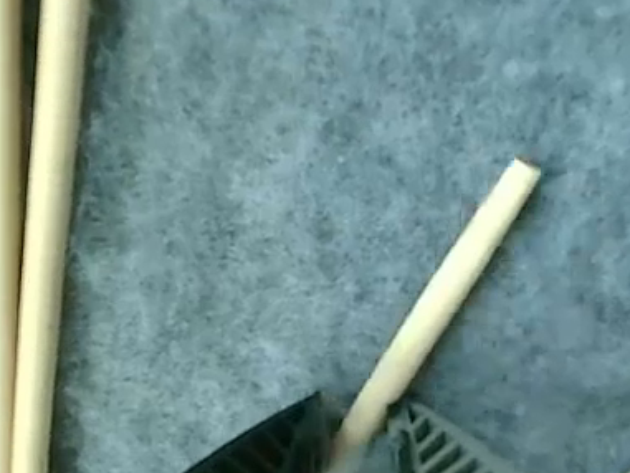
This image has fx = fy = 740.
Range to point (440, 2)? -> 98 mm
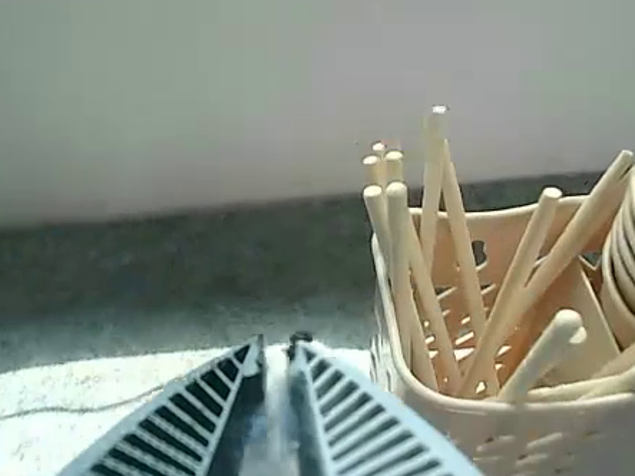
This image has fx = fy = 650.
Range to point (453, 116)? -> 408 mm
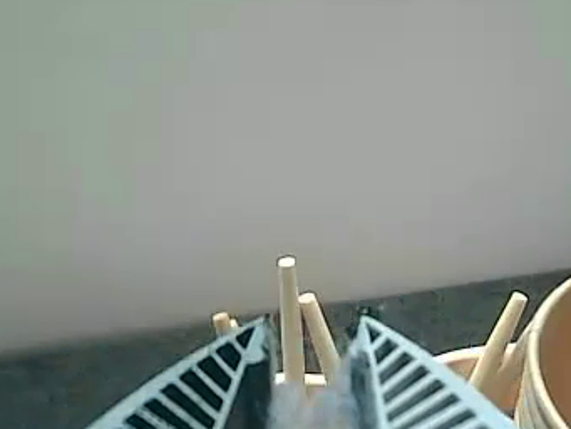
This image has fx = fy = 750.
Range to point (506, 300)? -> 438 mm
